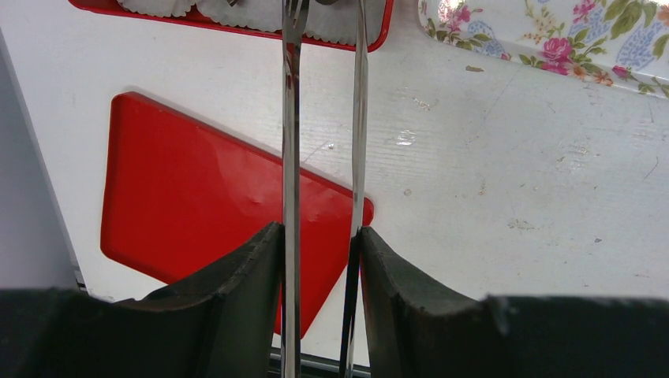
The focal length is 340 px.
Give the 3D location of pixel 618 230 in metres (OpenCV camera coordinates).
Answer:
(0.240, 0.031, 0.282)

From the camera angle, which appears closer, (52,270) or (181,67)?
(181,67)

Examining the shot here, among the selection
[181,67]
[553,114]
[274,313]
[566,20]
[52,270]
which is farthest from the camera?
[52,270]

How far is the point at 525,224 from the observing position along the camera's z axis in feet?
0.96

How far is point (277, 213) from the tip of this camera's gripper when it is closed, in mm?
185

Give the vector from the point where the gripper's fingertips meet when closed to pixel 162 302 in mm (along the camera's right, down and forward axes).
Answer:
(-27, 4, -85)

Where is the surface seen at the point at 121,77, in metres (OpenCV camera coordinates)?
(-0.183, -0.101, 0.293)

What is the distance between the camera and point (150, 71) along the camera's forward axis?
0.29 m

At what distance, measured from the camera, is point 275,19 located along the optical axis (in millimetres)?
246

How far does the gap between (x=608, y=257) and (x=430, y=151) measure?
7.32 inches

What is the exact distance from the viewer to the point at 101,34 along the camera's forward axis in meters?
0.28

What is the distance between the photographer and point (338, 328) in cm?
38.8

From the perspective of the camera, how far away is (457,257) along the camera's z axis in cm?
32.1

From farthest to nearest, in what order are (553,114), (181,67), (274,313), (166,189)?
1. (166,189)
2. (181,67)
3. (553,114)
4. (274,313)

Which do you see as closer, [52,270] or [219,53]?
[219,53]

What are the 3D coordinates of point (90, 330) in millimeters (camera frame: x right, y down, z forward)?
(-27, 15, 37)

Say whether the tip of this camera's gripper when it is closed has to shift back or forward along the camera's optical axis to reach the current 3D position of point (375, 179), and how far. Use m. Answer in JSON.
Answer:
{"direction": "forward", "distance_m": 0.149}

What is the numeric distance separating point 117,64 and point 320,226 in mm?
227

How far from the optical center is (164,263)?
1.266ft

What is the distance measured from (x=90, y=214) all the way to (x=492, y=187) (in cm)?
41.1

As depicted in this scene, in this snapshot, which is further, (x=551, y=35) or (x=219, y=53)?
(x=219, y=53)

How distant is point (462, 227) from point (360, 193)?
0.322 ft

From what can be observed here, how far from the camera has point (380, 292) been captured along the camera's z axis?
3.27 inches

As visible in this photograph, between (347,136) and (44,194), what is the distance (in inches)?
14.52

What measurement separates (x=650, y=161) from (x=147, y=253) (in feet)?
1.56

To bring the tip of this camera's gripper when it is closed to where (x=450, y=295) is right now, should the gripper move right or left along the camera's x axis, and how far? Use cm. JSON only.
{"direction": "right", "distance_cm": 3.1}

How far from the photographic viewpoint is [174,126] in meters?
0.30
